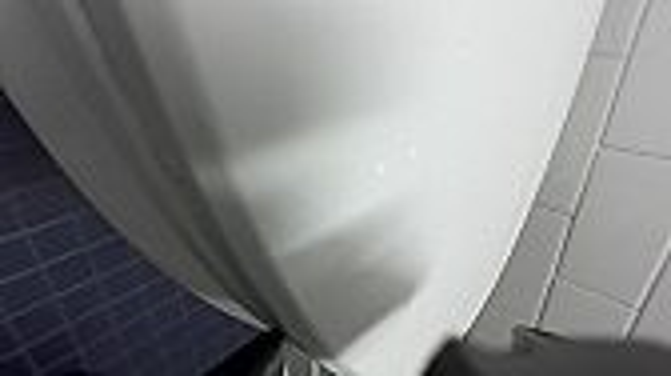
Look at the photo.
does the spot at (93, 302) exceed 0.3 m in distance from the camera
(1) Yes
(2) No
1

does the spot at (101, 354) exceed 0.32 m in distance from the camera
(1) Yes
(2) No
1

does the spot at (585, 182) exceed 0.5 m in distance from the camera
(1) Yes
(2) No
2

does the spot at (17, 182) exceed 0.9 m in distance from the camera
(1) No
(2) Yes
1

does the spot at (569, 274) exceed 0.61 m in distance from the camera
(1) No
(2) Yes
1

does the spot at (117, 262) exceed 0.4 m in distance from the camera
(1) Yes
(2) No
1

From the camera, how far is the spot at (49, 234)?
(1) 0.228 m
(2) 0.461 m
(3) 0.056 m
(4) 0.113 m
2

